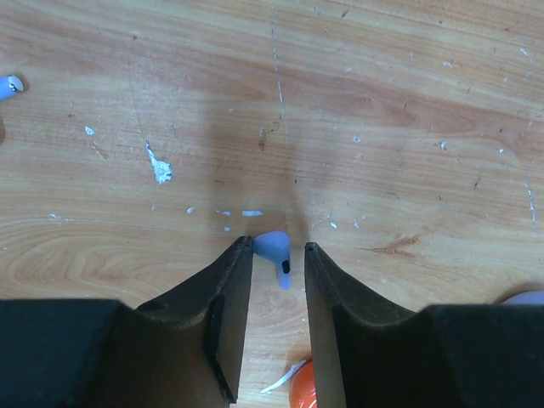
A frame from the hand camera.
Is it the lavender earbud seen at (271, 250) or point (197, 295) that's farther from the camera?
The lavender earbud seen at (271, 250).
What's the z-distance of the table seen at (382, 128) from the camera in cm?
Roughly 13.7 centimeters.
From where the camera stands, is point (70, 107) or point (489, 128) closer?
Point (70, 107).
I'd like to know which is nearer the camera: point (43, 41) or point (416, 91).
Point (43, 41).
